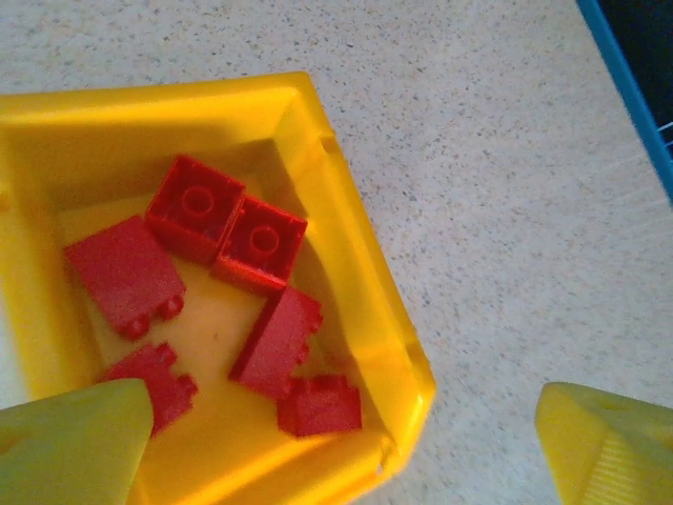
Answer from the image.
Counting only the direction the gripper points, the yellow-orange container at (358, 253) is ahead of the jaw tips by 0.08 metres.
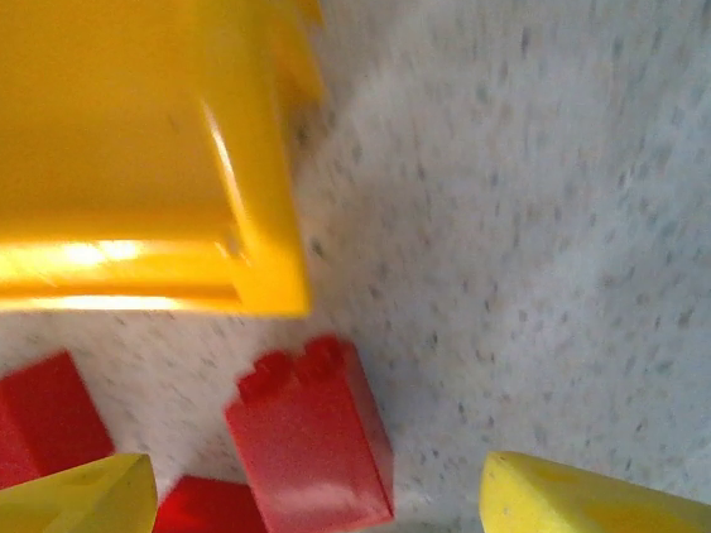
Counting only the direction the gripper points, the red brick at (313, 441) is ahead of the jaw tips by 0.02 metres.
